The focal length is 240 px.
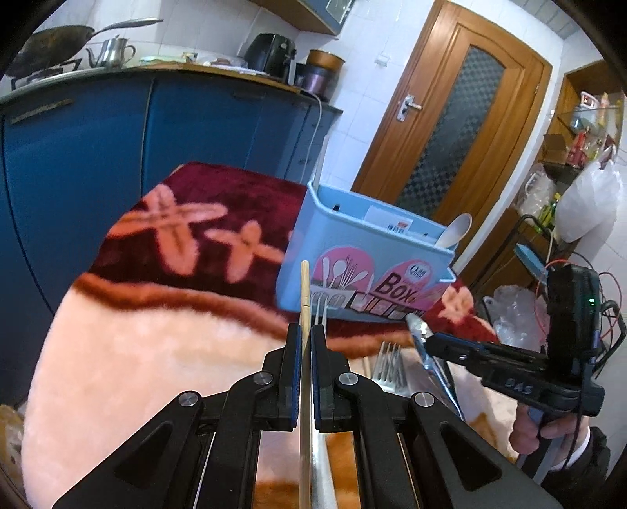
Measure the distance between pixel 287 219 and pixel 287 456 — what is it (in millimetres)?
299

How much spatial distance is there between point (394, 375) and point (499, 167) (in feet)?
4.989

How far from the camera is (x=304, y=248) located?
0.191 metres

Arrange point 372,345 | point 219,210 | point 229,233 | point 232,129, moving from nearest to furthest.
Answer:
point 372,345, point 229,233, point 219,210, point 232,129

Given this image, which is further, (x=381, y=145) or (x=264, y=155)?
(x=381, y=145)

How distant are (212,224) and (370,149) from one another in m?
1.333

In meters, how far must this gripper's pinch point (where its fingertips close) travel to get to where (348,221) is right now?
0.083

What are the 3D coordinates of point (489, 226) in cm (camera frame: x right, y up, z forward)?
(112.1, 25.9, 117.8)

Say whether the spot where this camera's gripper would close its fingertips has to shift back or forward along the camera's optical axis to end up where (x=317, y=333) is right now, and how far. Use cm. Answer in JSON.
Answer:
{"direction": "back", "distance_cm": 1.9}

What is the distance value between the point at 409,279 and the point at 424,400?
16.7 cm

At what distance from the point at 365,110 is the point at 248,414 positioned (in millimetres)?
1610

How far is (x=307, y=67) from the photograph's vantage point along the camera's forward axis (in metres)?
1.017

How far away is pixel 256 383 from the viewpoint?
0.076m

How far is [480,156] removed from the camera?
1047 mm

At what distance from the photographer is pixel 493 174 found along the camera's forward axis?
1062mm

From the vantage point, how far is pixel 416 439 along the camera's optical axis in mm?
55

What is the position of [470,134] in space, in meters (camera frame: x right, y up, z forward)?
(0.944, 0.777, 1.010)

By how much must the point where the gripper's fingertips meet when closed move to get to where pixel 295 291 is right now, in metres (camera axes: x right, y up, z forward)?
(-0.011, 0.014, 0.085)

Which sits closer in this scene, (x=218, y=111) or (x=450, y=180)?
(x=218, y=111)

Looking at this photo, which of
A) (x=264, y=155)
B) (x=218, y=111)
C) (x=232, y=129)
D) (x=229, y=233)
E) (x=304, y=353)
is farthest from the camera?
(x=264, y=155)

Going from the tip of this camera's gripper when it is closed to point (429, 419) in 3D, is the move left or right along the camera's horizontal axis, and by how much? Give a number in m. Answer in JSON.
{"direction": "right", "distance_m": 0.036}

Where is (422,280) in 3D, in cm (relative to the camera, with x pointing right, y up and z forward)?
(11.4, -1.3, 22.2)

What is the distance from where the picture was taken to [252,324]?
7.70 inches

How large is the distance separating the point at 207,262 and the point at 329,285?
0.414 ft

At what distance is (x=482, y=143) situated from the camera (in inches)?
39.46

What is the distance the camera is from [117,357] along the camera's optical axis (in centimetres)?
12.6

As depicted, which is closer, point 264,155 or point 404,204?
point 264,155
